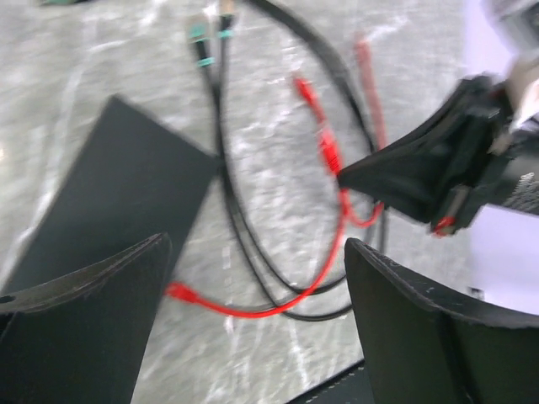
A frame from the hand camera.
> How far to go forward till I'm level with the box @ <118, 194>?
2.9 inches.
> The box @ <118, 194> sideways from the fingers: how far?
Left by 4.1 inches.
